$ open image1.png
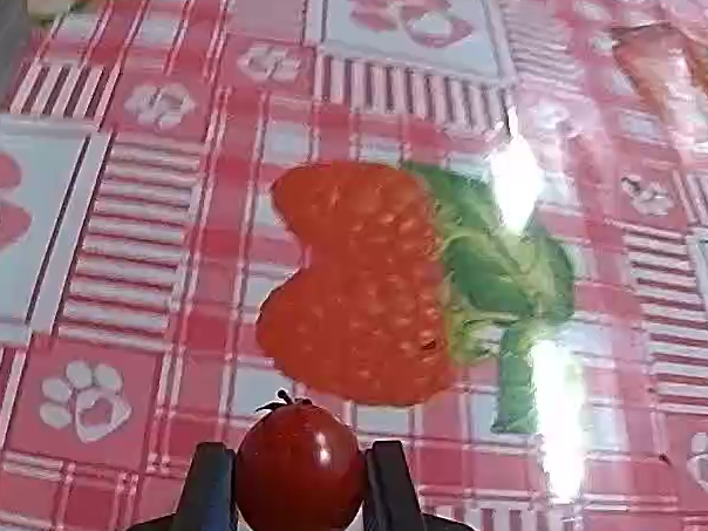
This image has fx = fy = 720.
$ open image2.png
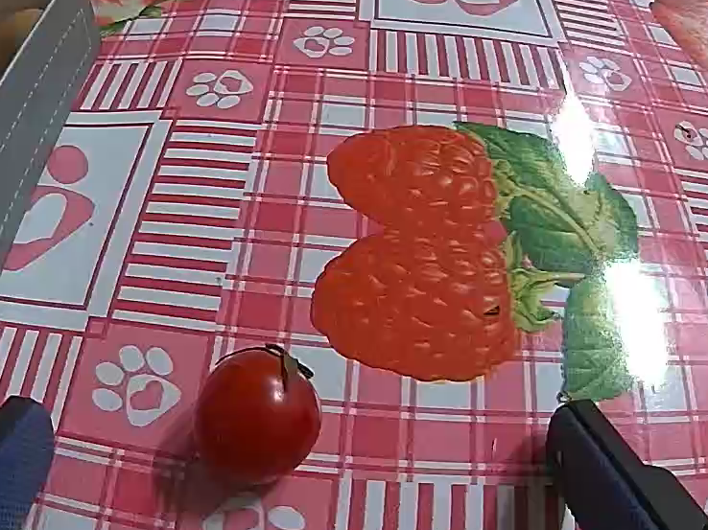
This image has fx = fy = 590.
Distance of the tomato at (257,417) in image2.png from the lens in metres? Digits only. 0.097
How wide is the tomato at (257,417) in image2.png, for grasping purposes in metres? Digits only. 0.023
